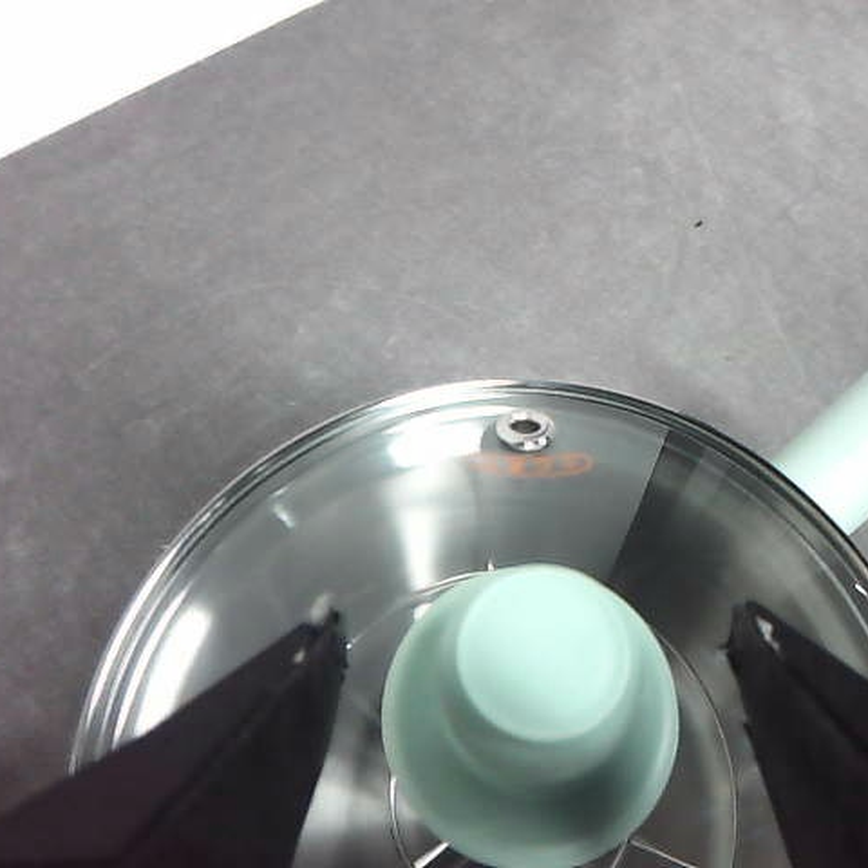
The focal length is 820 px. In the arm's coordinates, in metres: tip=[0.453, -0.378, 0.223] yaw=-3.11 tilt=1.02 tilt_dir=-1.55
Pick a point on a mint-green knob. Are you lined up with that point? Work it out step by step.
Mint-green knob: at (532, 715)
Going straight down, the gripper lands at: (546, 632)
Error right in the image ≈ -0.002 m
Error up in the image ≈ -0.012 m
Image right, in the arm's axes = (cos(yaw), sin(yaw)) = (cos(-3.11), sin(-3.11)) = (-1.000, -0.032)
Image up, in the arm's axes = (-sin(yaw), cos(yaw)) = (0.032, -1.000)
Move = error right × image right + error up × image up = -0.002 × (-1.000, -0.032) + (-0.012) × (0.032, -1.000) = (0.002, 0.012) m
Goal = tip + move = (0.453, -0.378) + (0.002, 0.012) = (0.455, -0.366) m
Length of the move = √(0.002² + 0.012²) = 0.012 m
Lined up (within 0.02 m)? 0.012 < 0.02, so yes
